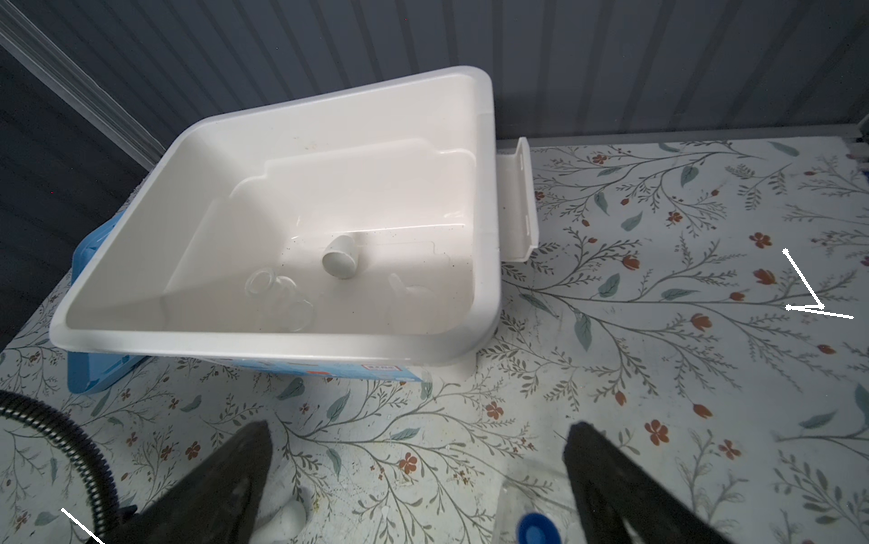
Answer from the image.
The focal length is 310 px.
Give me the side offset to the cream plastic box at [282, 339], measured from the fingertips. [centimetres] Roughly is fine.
left 7
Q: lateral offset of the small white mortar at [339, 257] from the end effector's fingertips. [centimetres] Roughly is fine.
left 10
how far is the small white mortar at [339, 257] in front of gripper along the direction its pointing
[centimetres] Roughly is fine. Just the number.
31
